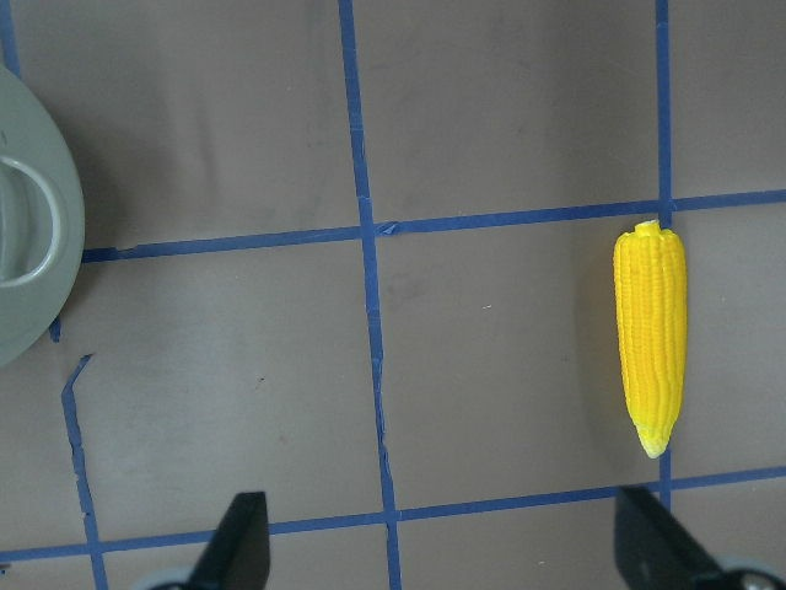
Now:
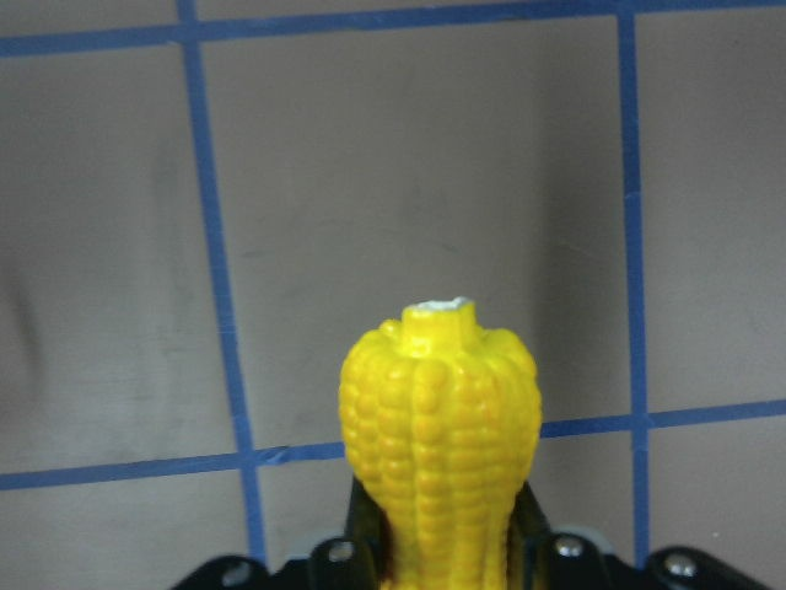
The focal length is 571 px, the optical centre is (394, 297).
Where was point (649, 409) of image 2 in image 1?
[673, 196]
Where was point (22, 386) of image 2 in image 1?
[200, 170]
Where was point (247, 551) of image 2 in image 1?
[364, 306]
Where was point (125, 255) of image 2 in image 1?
[281, 66]
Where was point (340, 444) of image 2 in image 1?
[438, 220]
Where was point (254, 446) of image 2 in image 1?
[373, 221]
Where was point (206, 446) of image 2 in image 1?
[338, 220]
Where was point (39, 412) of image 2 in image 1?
[212, 191]
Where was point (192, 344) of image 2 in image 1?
[329, 138]
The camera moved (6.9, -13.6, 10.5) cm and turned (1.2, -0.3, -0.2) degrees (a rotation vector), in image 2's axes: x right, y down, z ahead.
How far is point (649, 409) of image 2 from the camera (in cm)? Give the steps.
Same point in image 1: (673, 196)
Lens distortion: small
Without the rotation = (673, 196) rotated by (-1.2, 0.3, 0.2) degrees = (676, 209)
Shift in y = 209 - 409 = -200 px
Pixels from centre = 209 - 297 = -88 px
Depth = (focal length * move down - pixels from centre * move ahead) / shift = (571 * (-13.6) - (-88) * 10.5) / (-200) = (-7765.6 - (-924)) / (-200) = -6841.6 / (-200) = 34.2 cm
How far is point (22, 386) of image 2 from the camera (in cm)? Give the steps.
Same point in image 1: (200, 170)
Lens distortion: small
Without the rotation = (200, 170) rotated by (-1.2, 0.3, 0.2) degrees = (205, 182)
Shift in y = 182 - 386 = -204 px
Pixels from centre = 182 - 297 = -115 px
Depth = (focal length * move down - pixels from centre * move ahead) / shift = (571 * (-13.6) - (-115) * 10.5) / (-204) = (-7765.6 - (-1207.5)) / (-204) = -6558.1 / (-204) = 32.1 cm
